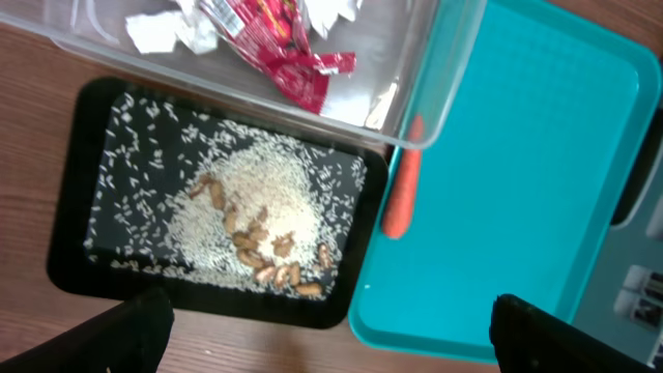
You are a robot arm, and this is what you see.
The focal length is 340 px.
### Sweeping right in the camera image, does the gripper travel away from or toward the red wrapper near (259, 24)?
Away from

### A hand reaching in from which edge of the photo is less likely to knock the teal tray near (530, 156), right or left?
Left

